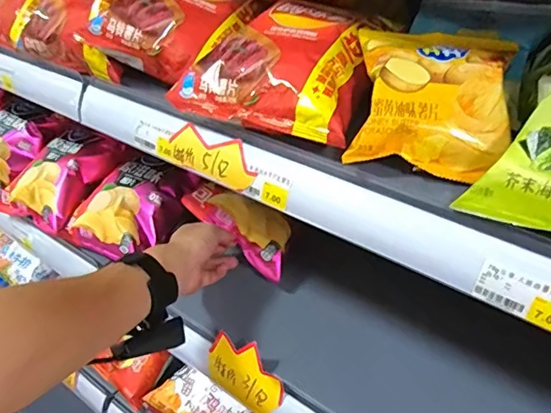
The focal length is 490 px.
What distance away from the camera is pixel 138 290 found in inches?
17.27

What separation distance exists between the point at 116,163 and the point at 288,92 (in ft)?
1.389

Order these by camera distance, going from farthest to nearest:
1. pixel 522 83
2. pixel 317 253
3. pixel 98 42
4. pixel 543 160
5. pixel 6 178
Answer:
pixel 6 178 > pixel 317 253 > pixel 98 42 > pixel 522 83 > pixel 543 160

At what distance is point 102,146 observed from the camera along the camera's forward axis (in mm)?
704

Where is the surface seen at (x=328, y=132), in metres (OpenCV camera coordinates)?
(0.040, -0.056, 0.373)

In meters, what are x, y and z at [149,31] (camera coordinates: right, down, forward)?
(-0.122, -0.168, 0.472)

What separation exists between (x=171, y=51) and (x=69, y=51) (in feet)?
0.452

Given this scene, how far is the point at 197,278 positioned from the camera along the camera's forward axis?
515 millimetres

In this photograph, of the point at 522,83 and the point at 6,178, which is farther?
the point at 6,178

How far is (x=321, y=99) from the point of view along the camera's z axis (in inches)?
14.89

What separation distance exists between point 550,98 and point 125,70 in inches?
15.89

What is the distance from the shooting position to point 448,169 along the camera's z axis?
0.369m

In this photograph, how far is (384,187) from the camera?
1.197 feet

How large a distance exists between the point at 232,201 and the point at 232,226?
3.1 centimetres

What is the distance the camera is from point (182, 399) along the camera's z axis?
67.4 cm

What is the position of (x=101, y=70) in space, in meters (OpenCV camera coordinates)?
(-0.185, -0.144, 0.518)

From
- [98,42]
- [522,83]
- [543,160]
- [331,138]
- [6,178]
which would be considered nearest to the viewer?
[543,160]

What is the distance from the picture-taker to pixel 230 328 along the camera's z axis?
0.579 meters

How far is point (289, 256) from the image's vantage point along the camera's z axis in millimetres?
607

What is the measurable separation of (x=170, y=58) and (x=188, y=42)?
0.023 metres

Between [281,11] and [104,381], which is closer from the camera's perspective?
[281,11]

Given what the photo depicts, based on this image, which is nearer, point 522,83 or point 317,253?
point 522,83

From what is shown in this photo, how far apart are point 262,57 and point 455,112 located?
0.159 m
